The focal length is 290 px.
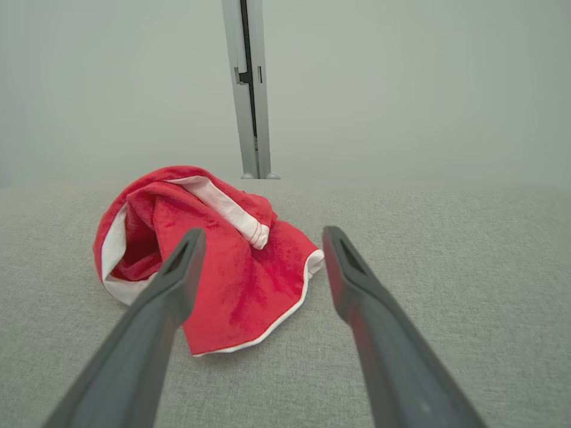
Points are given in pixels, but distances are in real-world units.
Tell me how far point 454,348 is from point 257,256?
164 mm

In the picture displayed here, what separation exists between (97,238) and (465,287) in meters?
0.306

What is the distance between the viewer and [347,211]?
369 mm

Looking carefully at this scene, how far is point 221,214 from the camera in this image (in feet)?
0.836

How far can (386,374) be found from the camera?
0.063m

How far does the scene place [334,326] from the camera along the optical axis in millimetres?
232

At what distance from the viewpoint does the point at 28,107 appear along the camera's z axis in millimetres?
741

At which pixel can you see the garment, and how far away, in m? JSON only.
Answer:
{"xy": [229, 280], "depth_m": 0.216}

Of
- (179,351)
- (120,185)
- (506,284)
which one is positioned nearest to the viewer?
(179,351)

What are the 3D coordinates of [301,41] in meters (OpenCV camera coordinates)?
(0.033, -0.358, 0.613)

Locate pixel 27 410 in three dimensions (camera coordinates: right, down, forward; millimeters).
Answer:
(-180, 138, 179)

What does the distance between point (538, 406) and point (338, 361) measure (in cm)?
12.1

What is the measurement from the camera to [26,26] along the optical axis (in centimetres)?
62.7

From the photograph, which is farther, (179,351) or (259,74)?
(259,74)

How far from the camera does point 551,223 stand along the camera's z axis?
0.348 metres

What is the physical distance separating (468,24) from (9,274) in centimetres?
82.0

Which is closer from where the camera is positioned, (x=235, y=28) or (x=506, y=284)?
(x=506, y=284)

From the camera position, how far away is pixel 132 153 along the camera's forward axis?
78.8 centimetres
